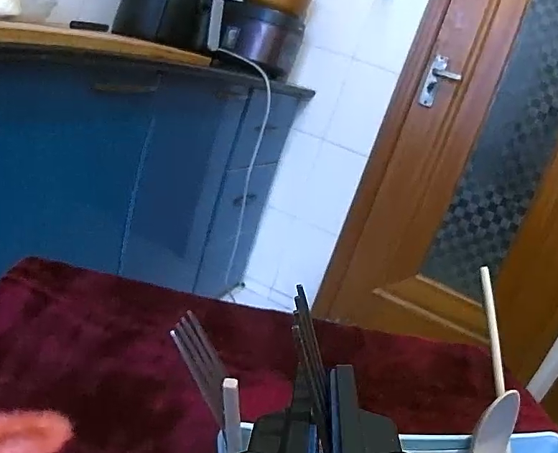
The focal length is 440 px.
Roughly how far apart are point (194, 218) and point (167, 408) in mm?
883

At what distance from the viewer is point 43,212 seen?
0.65m

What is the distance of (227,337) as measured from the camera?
39.1cm

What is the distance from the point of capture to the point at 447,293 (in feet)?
4.72

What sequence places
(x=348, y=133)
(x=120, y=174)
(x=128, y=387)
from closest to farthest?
1. (x=128, y=387)
2. (x=120, y=174)
3. (x=348, y=133)

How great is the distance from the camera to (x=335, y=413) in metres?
0.10

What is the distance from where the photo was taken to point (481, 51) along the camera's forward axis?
1.23 meters

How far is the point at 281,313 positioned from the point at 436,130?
1.10m

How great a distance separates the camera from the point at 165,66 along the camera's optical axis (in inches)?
29.27

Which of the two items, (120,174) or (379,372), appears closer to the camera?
(379,372)

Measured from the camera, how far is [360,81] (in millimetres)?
1406

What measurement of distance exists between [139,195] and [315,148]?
0.78 m

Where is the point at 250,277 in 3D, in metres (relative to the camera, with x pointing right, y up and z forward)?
(-0.110, -0.197, 1.715)

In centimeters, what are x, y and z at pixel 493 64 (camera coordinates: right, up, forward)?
(66.4, 53.1, 123.1)

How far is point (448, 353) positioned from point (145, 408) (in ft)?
1.16

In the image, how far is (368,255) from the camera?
1519 millimetres

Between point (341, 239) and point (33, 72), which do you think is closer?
point (33, 72)

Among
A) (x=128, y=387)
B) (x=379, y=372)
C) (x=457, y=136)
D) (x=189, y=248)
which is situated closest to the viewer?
(x=128, y=387)

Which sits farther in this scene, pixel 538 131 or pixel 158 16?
pixel 538 131

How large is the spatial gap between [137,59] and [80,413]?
0.59 m

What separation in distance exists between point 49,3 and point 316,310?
1.33 meters

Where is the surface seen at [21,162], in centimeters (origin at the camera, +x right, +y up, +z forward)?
(-37.4, 9.7, 56.0)

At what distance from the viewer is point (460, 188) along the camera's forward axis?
136.1cm
